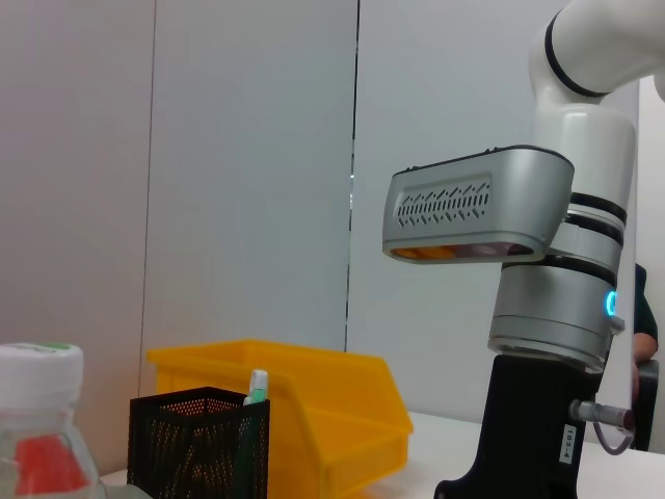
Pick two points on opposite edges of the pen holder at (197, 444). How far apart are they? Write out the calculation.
Actual size ≈ 9.6 cm
Opposite edges: (129, 443), (268, 443)
Size in the image = 268 - 129 = 139 px
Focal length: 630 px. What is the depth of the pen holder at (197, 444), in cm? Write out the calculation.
Depth = focal length × actual size / size in the image = 630 × 9.6 / 139 = 43.5 cm
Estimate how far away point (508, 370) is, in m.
0.400
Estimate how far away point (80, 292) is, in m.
0.597
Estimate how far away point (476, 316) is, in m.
0.899
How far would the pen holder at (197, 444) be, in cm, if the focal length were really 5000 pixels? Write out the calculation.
Depth = focal length × actual size / size in the image = 5000 × 9.6 / 139 = 345.3 cm
